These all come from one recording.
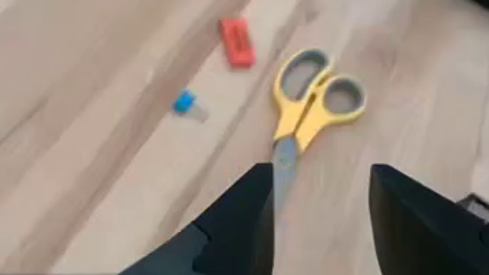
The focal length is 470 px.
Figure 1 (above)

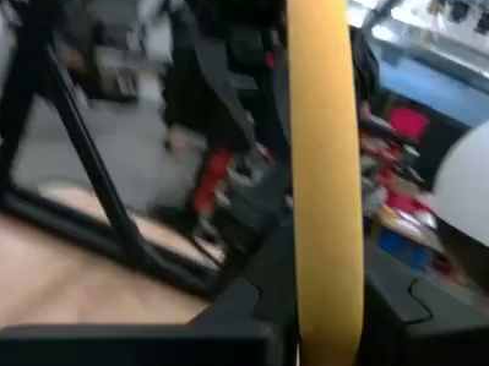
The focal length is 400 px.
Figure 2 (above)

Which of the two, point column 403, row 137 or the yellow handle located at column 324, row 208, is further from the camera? Point column 403, row 137
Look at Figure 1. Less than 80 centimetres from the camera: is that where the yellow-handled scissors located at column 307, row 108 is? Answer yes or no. Yes
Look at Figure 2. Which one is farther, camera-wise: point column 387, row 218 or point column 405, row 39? Point column 405, row 39
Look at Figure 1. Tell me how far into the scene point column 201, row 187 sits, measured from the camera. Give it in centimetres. 31 centimetres
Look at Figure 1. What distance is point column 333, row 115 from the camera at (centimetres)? 36 centimetres
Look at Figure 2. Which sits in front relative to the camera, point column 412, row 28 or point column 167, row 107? Point column 167, row 107
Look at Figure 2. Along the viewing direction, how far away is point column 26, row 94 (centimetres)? 53 centimetres
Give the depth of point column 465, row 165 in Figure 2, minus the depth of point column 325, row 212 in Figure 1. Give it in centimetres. 5 centimetres
